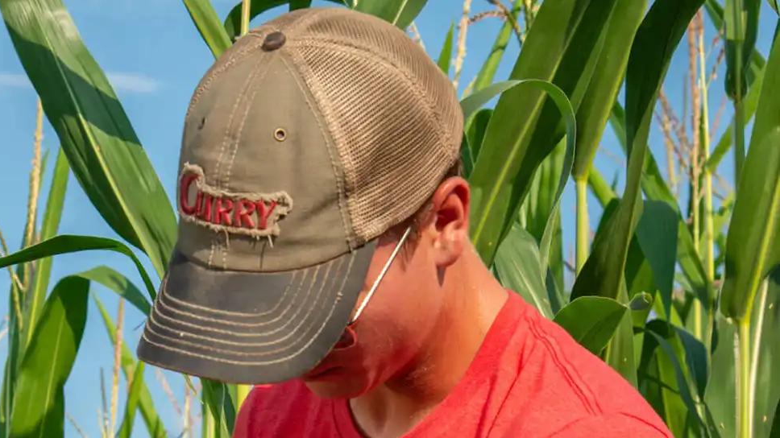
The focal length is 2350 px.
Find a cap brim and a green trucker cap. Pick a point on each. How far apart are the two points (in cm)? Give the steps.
Cap brim: at (252, 317), depth ~ 158.7 cm
Green trucker cap: at (294, 189), depth ~ 157.9 cm
Gap in the image plane ~ 9.0 cm
Depth gap = 158.7 - 157.9 = 0.8 cm
Distance = sqrt(gap in the image plane**2 + depth gap**2) = sqrt(9.0**2 + 0.8**2) = 9.0 cm
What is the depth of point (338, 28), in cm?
162.4
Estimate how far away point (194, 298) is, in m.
1.625
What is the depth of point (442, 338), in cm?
164.1
